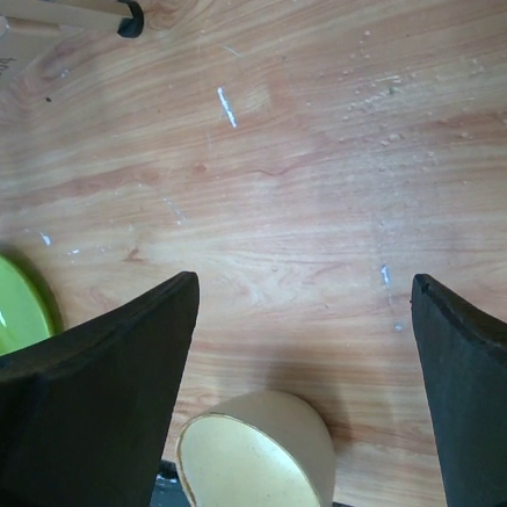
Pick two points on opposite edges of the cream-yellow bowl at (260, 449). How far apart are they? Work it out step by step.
Actual size: about 10.5 cm
Edge pixels: (176, 448), (333, 448)
Apparent size = 333 - 176 = 157 px
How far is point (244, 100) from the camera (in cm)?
27.6
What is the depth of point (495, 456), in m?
0.079
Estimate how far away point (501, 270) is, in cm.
23.2
